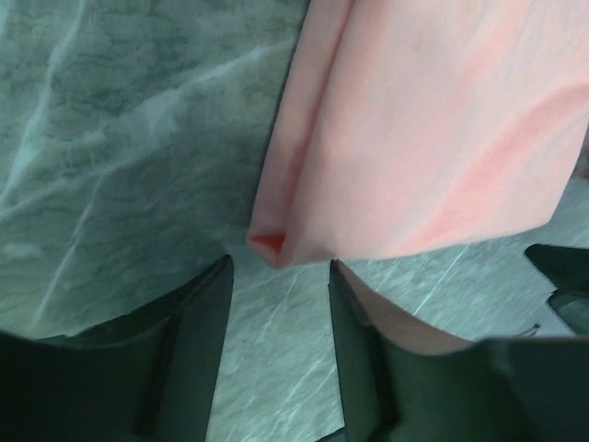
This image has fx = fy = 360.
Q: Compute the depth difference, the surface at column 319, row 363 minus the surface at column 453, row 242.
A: The front-to-back separation from the surface at column 453, row 242 back to the surface at column 319, row 363 is 4.4 cm.
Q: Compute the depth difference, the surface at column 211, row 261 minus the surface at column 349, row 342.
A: The front-to-back separation from the surface at column 349, row 342 back to the surface at column 211, row 261 is 5.4 cm.
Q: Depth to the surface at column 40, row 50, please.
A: The distance between the lens and the surface at column 40, row 50 is 8.4 cm.
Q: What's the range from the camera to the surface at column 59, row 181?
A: From where the picture was taken, the surface at column 59, row 181 is about 10.0 cm away.
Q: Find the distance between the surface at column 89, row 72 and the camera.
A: Measured from the camera, the surface at column 89, row 72 is 9.1 cm away.
